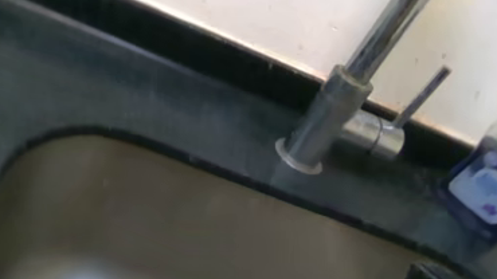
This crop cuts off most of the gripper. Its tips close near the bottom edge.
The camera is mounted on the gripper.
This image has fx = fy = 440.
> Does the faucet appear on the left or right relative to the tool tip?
right
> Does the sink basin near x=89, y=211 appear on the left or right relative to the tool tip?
left
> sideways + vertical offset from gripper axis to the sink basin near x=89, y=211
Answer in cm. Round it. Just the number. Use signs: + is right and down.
-9, 16
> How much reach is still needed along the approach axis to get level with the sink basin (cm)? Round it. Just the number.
21
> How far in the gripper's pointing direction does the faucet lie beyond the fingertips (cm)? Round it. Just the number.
26
